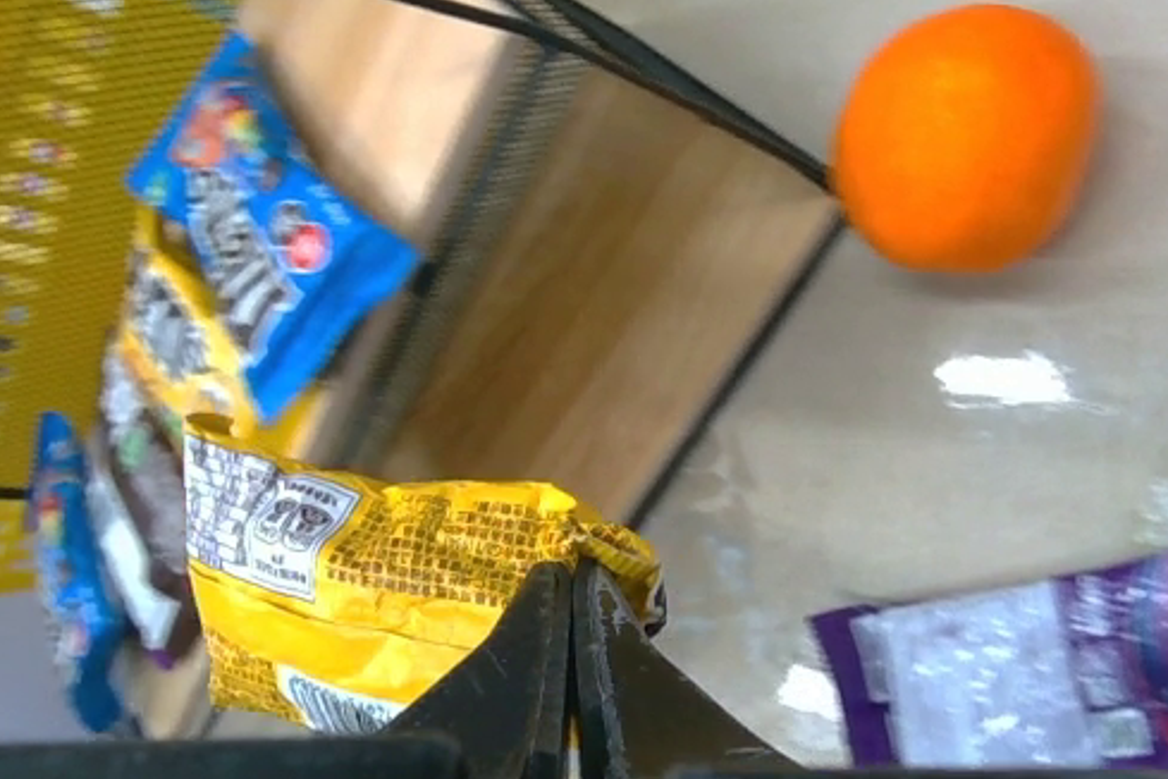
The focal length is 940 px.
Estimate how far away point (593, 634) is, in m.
0.106
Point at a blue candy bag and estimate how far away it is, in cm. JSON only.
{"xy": [294, 264], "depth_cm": 24.8}
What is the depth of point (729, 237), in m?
0.365
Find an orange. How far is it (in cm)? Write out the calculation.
Location: (963, 139)
Edge pixels: (850, 99), (1083, 176)
Apparent size = √((1083 − 850)² + (176 − 99)²) = 245 px
Physical size ≈ 6.8 cm
Distance from the camera = focal length × physical size / apparent size = 940 × 6.8 / 245 = 26.1 cm
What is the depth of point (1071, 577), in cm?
26.6
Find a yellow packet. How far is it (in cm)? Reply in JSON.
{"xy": [342, 589], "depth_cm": 16.0}
